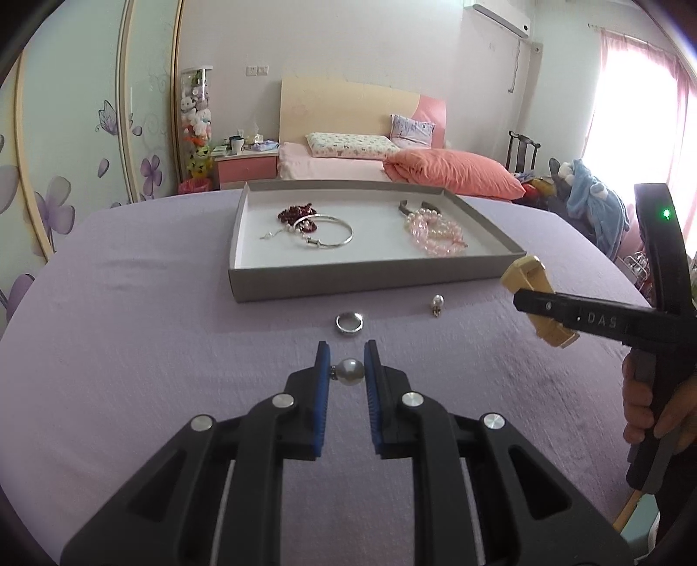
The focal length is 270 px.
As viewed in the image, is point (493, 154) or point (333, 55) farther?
point (493, 154)

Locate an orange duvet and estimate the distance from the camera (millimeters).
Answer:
[453,172], 1139 millimeters

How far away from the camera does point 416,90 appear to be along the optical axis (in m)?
1.88

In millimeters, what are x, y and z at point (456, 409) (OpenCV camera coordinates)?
(75, 86, 158)

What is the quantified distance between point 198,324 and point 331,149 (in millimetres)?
1727

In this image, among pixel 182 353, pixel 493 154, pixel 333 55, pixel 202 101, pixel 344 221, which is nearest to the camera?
pixel 182 353

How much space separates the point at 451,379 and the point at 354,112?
2.24m

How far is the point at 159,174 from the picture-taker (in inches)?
55.94

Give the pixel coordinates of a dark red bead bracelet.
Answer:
[296,212]

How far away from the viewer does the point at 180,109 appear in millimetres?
1381

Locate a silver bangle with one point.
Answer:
(325, 233)

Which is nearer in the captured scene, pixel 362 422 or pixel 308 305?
pixel 362 422

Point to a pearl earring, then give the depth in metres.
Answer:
[351,371], 0.112 metres

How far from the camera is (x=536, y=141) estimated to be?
206.3 centimetres

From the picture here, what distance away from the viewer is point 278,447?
2.20 inches

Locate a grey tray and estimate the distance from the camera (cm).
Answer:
(370, 283), 23.4 cm

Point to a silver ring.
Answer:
(350, 322)

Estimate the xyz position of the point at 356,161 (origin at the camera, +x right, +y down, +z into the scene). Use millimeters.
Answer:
(59, -823, 1666)

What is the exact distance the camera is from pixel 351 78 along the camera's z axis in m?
1.71

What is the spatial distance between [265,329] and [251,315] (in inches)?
0.76

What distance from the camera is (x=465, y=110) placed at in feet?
6.79

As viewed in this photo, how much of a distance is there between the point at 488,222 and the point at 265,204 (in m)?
0.32

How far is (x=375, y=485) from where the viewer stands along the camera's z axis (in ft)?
0.39
